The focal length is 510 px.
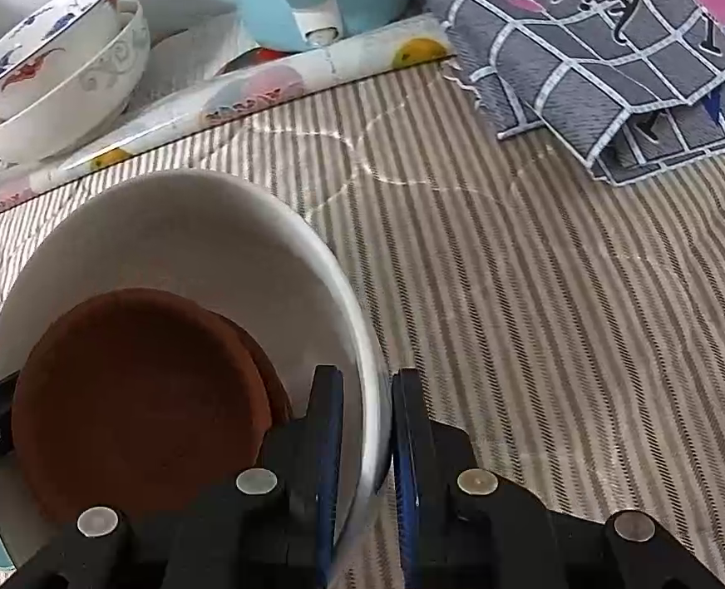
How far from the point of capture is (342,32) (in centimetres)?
34.0

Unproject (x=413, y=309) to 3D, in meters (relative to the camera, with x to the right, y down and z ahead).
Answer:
(0.025, 0.008, 0.253)

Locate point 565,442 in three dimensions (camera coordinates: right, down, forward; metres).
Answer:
(0.088, 0.066, 0.205)

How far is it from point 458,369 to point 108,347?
15.8 cm

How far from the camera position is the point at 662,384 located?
206 millimetres

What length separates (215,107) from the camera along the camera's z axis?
1.110 feet

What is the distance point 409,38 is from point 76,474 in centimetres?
32.1

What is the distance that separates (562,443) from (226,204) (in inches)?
6.71

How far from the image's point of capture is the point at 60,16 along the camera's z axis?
394 mm

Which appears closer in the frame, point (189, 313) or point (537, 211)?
point (189, 313)

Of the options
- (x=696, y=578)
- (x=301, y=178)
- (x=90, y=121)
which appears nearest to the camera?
(x=696, y=578)

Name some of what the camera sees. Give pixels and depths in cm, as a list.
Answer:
- brown bowl (140, 401): 12.5 cm
- white bowl (190, 235): 13.6 cm

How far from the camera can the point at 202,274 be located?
144 millimetres

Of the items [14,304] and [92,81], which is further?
[92,81]

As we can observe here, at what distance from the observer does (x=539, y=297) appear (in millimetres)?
242

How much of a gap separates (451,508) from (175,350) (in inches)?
3.16

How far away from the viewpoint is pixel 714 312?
214mm

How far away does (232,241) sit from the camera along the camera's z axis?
0.438 ft
